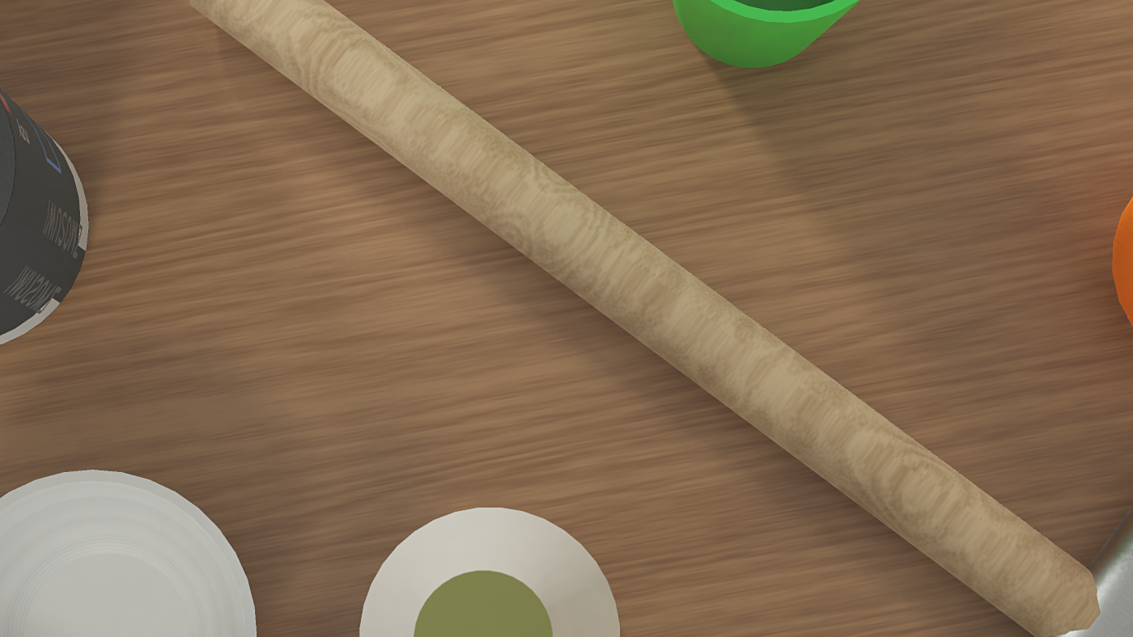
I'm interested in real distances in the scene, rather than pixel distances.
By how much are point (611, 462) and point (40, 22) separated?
0.217m

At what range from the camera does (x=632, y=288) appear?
0.713m

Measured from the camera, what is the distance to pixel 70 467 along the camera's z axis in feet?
2.399

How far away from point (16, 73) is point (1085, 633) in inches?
13.97

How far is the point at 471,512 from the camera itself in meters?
0.592

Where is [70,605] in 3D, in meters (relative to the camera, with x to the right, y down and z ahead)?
(-0.145, 0.084, 0.722)

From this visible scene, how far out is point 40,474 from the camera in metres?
0.731

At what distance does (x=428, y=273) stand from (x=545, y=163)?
48mm

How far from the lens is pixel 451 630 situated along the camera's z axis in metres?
0.533

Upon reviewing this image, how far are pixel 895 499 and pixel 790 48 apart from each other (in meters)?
0.133

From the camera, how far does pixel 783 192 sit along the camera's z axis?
0.742m

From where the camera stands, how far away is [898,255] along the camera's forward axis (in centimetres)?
74.0

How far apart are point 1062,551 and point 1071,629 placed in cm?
2.3

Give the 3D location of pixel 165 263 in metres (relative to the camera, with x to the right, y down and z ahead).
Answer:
(-0.119, -0.017, 0.739)

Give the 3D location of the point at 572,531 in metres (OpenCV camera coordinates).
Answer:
(0.002, 0.063, 0.730)

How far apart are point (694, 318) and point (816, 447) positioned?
0.051m

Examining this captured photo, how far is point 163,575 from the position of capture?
0.724 m

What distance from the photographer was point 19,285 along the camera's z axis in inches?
26.82
